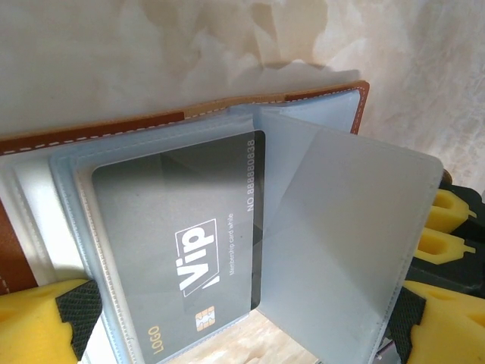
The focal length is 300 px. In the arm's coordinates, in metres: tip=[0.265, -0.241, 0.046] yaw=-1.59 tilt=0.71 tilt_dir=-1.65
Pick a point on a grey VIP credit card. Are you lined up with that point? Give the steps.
Grey VIP credit card: at (174, 227)
Spot straight below the gripper: (204, 260)
Offset right in the image ≈ -0.009 m
Offset up in the image ≈ 0.017 m
Image right, in the arm's axes = (cos(yaw), sin(yaw)) = (cos(-1.59), sin(-1.59)) = (-0.019, -1.000)
Image up, in the arm's axes = (-sin(yaw), cos(yaw)) = (1.000, -0.019)
Move = offset right × image right + offset up × image up = -0.009 × (-0.019, -1.000) + 0.017 × (1.000, -0.019) = (0.017, 0.009) m
New position = tip + move = (0.265, -0.241) + (0.017, 0.009) = (0.282, -0.232) m
Distance to move = √(0.017² + 0.009²) = 0.019 m
Lined up (within 0.02 m)? 0.019 < 0.02, so yes
